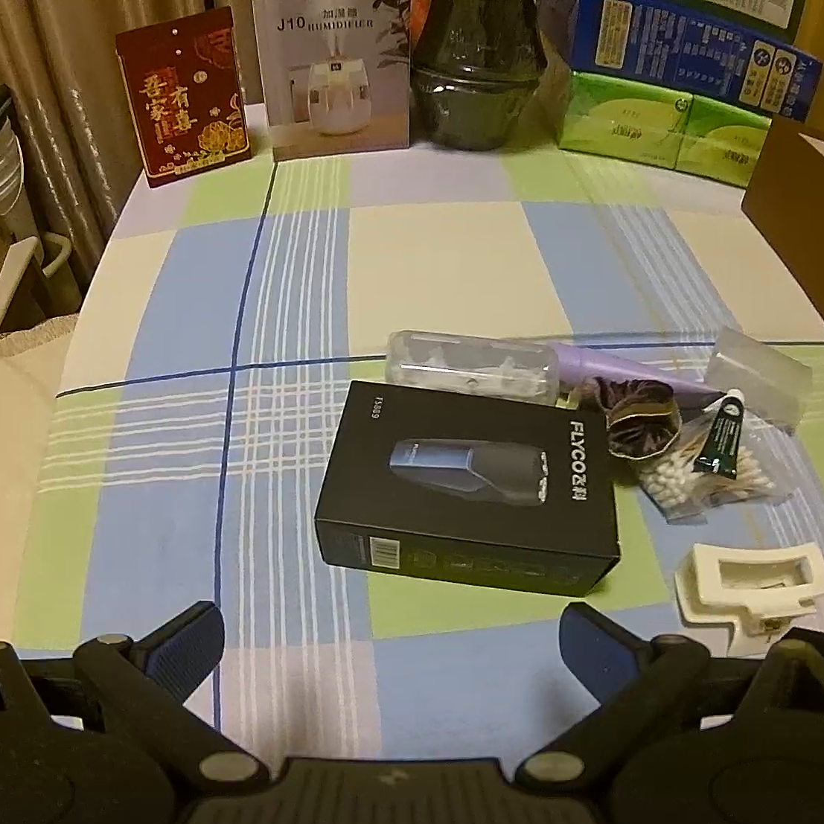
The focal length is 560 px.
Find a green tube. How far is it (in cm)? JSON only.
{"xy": [720, 452], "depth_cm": 26.2}
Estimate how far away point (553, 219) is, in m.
0.419
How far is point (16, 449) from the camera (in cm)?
64.1
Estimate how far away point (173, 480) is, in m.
0.291
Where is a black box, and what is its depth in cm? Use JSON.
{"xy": [463, 488], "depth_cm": 23.5}
